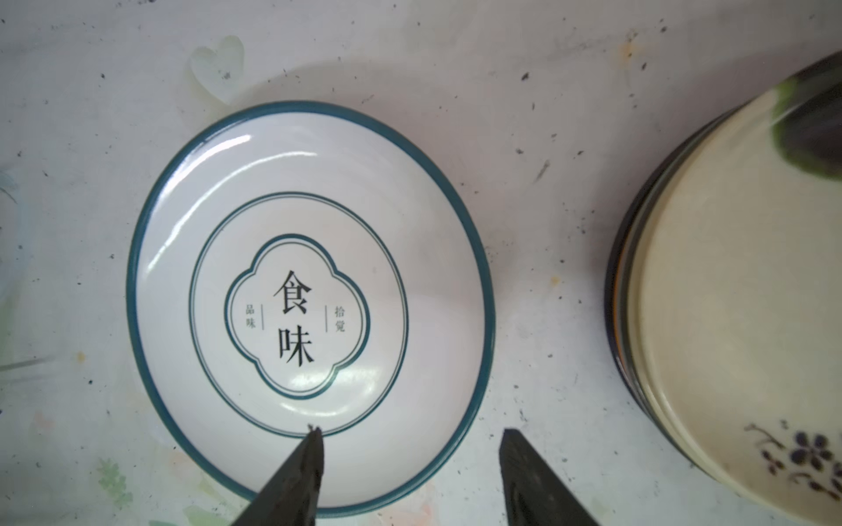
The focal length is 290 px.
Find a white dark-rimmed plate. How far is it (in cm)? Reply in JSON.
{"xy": [311, 302], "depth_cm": 14.7}
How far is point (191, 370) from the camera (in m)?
0.153
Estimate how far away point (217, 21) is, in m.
0.161
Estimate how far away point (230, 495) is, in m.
0.187
